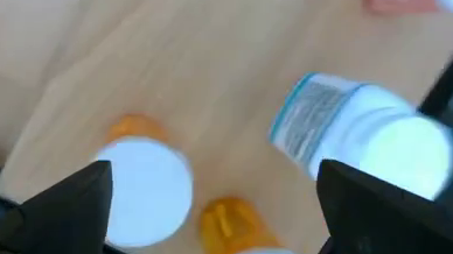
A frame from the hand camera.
1. how much do we shift the wrist sideways to center the fingers on the white bottle at column 360, row 135
(Unit: inches) Tell me briefly.
Should be 2.5 inches to the right.
2. Quick one: depth of the white bottle at column 360, row 135 in inches? Tell me briefly.
6.0 inches or so.
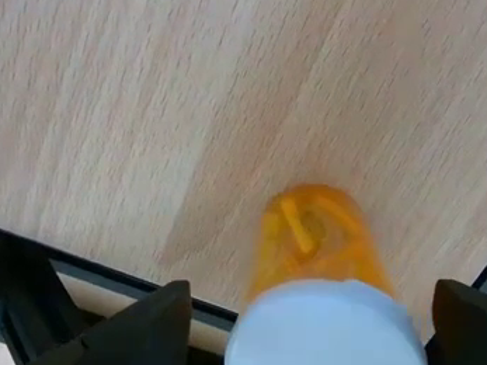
3. how much do we shift the wrist sideways to center the fingers on the black rail at column 24, row 268
(Unit: inches) Tell me briefly.
Should be 4.0 inches to the left.
4. Quick one: depth of the white cap at column 324, row 354 in inches? Tell me briefly.
3.8 inches or so.
